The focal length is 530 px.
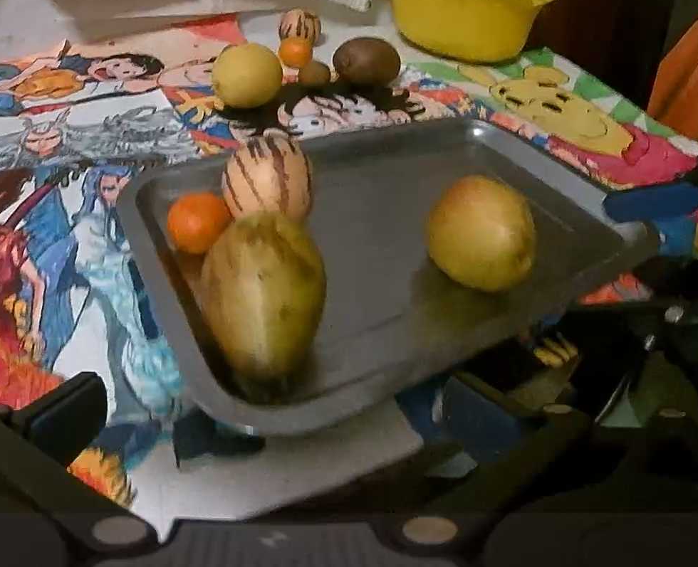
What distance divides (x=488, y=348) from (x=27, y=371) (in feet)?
0.68

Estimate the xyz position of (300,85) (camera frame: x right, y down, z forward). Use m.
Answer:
(-0.041, -0.181, 0.459)

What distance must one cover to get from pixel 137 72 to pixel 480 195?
1.268 feet

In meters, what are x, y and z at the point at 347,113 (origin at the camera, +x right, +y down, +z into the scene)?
(0.001, -0.141, 0.426)

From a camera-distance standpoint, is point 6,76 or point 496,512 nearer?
point 496,512

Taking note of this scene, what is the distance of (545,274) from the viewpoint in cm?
29.2

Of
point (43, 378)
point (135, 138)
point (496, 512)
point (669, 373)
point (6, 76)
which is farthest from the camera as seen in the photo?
point (6, 76)

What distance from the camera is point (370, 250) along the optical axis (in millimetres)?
290

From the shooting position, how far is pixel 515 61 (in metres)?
0.61

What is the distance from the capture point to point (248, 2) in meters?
0.54

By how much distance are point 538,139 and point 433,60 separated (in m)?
0.23

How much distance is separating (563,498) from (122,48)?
580mm

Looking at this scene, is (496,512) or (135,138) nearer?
(496,512)

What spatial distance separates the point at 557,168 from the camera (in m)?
0.36

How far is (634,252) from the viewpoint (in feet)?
0.95

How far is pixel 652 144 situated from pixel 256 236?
0.48 metres

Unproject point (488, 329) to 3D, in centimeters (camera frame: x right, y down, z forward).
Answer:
(6.1, 2.1, 22.6)

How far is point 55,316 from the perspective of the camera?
0.22 meters

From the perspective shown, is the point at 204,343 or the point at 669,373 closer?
the point at 669,373

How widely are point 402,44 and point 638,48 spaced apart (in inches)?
16.72

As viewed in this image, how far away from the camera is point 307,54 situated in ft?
1.61

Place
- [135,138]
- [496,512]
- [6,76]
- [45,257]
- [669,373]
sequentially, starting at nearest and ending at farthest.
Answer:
[496,512], [669,373], [45,257], [135,138], [6,76]

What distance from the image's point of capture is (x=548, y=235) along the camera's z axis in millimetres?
322
